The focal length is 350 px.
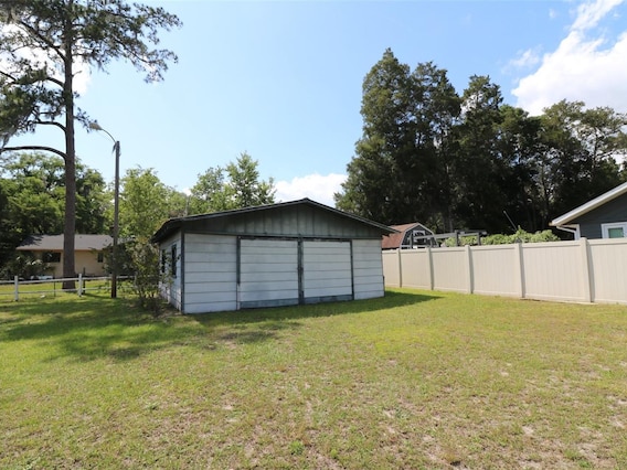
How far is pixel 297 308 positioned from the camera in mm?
10102

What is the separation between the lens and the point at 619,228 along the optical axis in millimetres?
11913

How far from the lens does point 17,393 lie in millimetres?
3926

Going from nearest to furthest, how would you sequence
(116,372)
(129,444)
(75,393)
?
(129,444) → (75,393) → (116,372)

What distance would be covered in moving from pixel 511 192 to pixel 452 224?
7.03 meters

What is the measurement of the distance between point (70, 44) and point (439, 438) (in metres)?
21.4

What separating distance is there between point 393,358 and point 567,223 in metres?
12.1

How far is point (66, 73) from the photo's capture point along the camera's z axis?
16575mm

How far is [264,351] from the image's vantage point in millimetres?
5505

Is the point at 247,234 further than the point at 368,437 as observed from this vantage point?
Yes

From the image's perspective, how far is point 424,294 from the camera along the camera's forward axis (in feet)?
42.5

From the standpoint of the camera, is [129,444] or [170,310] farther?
[170,310]

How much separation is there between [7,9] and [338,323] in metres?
18.8

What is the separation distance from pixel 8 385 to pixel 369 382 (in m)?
4.43

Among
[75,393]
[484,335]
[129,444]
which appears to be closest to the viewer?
[129,444]

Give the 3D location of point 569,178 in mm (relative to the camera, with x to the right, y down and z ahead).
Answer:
(25122, -5597, 34509)

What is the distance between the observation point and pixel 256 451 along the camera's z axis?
2712 mm

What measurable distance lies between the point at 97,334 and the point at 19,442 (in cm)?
453

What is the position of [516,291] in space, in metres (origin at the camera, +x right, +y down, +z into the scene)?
(6.30, 1.77, 10.89)

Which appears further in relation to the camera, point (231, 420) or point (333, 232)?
point (333, 232)

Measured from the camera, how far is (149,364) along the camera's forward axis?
490cm

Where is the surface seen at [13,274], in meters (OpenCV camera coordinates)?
(-18.79, 2.45, 21.27)

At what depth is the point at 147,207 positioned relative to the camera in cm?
3165
